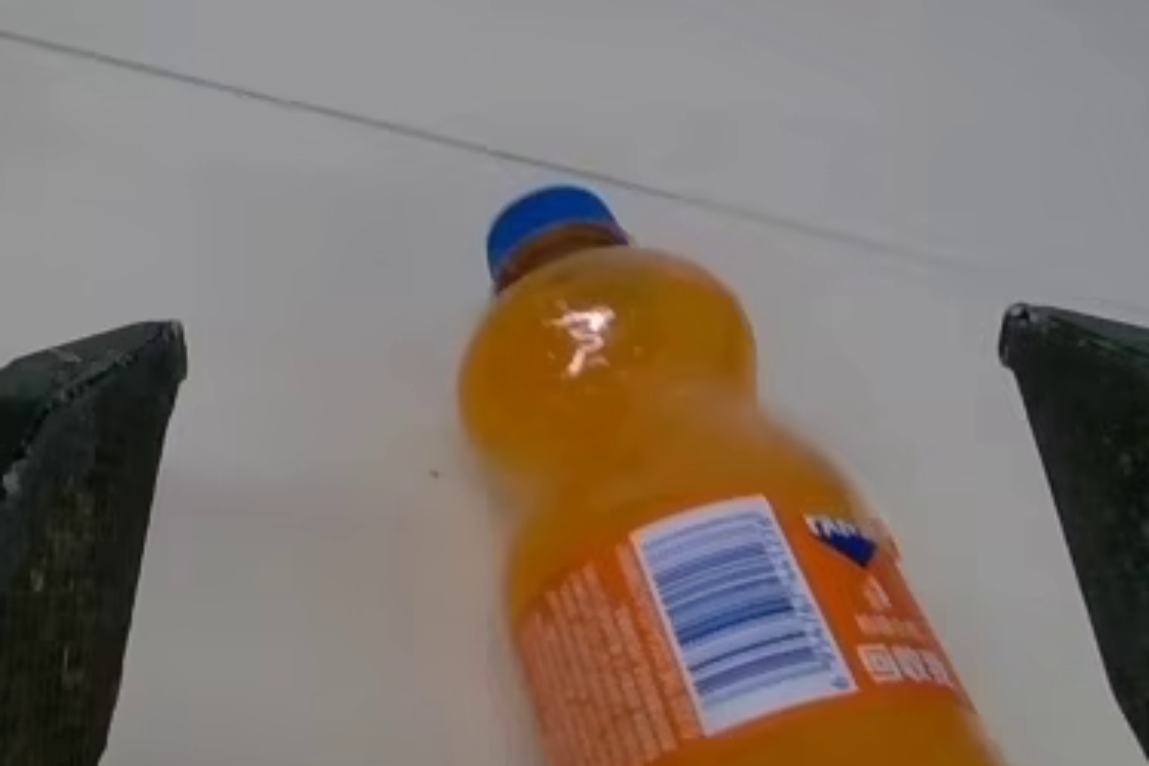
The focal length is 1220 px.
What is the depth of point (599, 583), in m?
0.168
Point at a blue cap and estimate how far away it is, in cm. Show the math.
Pixel: (543, 209)
Edges: (487, 244), (606, 202)
Apparent size = √((606 − 487)² + (244 − 202)²) = 126 px
Physical size ≈ 2.5 cm
Depth = focal length × physical size / apparent size = 1220 × 2.5 / 126 = 24.2 cm
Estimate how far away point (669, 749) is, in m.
0.149
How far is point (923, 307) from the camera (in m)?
0.297
